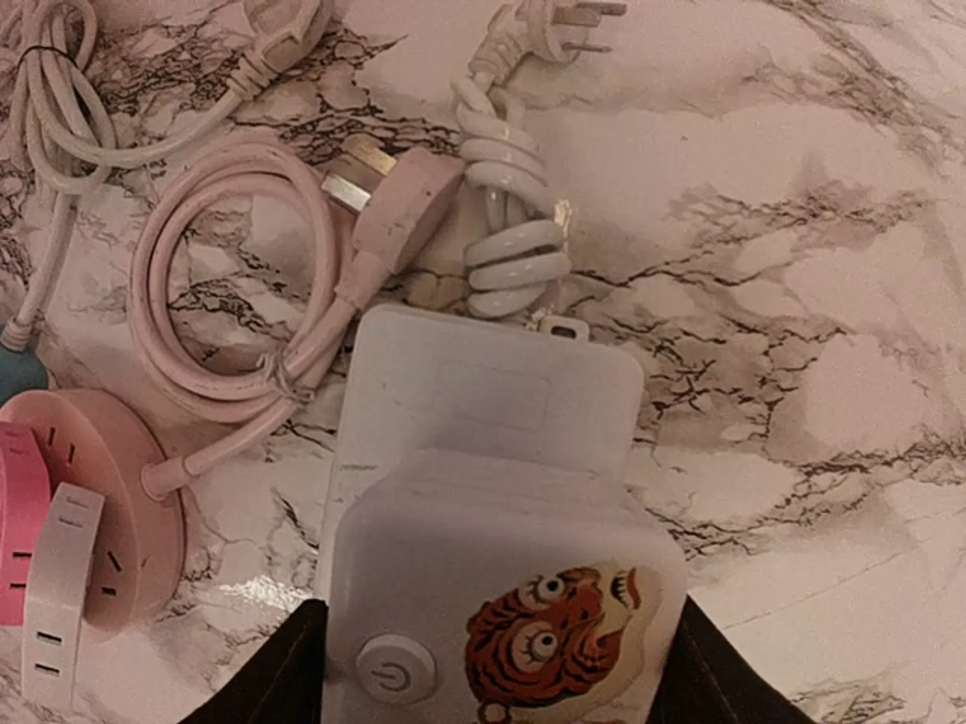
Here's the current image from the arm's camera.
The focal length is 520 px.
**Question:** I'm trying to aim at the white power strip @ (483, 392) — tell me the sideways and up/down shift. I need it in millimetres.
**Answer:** 3 millimeters right / 21 millimeters up

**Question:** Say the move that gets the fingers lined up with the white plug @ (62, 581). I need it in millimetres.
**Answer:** 106 millimeters left / 7 millimeters down

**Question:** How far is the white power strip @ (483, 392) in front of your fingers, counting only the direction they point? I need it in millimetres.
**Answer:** 55 millimeters

